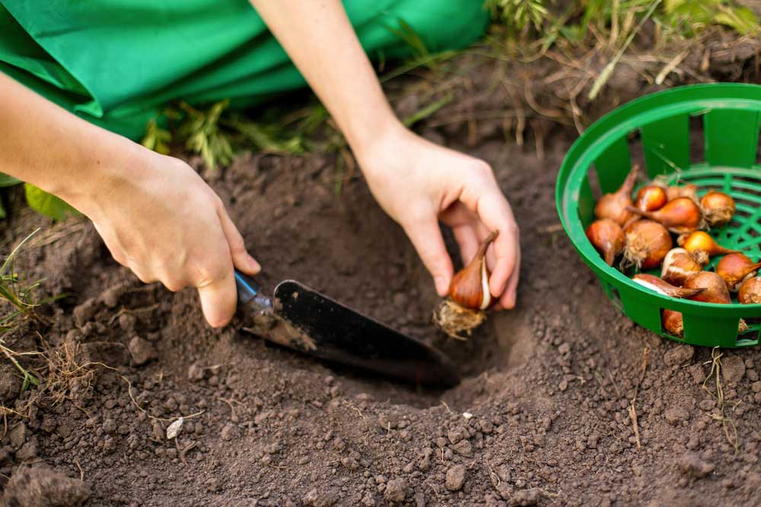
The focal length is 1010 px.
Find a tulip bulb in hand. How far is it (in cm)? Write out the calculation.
Pixel: (466, 296)
Edges: (450, 336), (495, 230)
Size in the image = √((495 - 450)² + (336 - 230)²) = 115 px
True size ≈ 7.1 cm
Depth = focal length · true size / size in the image = 1010 · 7.1 / 115 = 62.4 cm
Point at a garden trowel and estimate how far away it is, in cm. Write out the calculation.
Pixel: (339, 333)
Edges: (238, 295), (459, 378)
Size in the image = √((459 - 238)² + (378 - 295)²) = 236 px
True size ≈ 14.3 cm
Depth = focal length · true size / size in the image = 1010 · 14.3 / 236 = 61.2 cm
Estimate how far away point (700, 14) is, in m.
0.674
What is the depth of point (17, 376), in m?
0.572
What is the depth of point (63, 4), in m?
0.620
